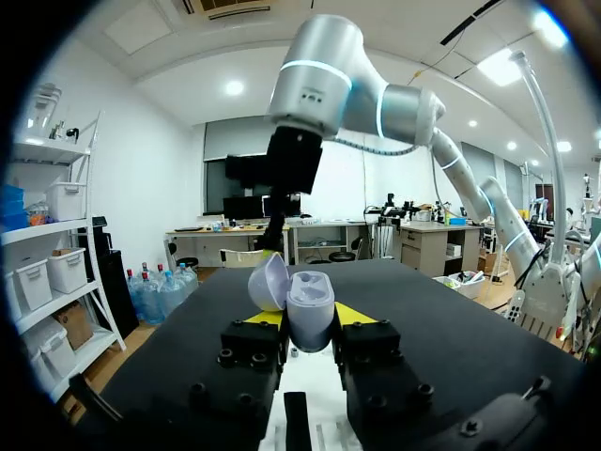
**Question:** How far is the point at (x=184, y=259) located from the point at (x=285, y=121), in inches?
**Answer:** 94.6 inches

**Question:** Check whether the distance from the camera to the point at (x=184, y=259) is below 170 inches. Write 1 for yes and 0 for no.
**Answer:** 1

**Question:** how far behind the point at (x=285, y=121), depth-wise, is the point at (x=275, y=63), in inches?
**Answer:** 49.3 inches

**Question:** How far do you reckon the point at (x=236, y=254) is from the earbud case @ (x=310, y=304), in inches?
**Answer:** 56.6 inches

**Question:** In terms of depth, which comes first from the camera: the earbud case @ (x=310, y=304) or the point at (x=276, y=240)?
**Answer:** the earbud case @ (x=310, y=304)

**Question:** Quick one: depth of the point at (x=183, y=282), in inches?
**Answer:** 56.1 inches

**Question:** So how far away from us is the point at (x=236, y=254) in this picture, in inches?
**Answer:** 55.6 inches

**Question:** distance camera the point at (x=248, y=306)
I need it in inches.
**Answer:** 15.7 inches

